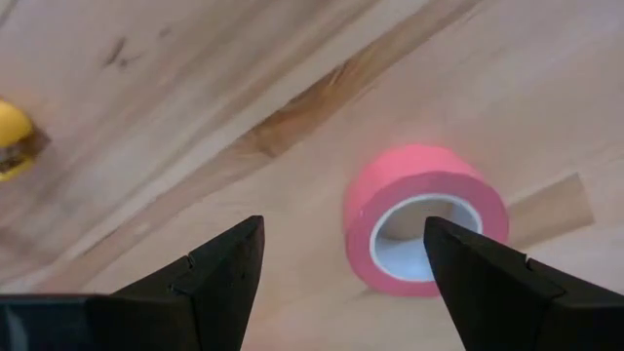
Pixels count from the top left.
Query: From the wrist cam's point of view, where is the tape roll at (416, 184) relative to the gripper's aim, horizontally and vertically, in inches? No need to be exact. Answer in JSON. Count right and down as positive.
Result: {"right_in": 1, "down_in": -1}
